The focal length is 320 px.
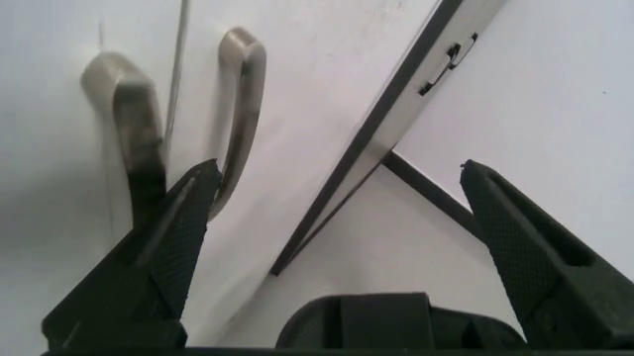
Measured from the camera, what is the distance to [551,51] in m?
0.787

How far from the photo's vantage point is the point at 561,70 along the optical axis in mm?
792

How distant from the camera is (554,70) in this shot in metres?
0.798

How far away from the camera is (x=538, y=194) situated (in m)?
0.978

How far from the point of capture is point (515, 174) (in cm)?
97.6

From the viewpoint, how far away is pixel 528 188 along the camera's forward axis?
97.9 centimetres
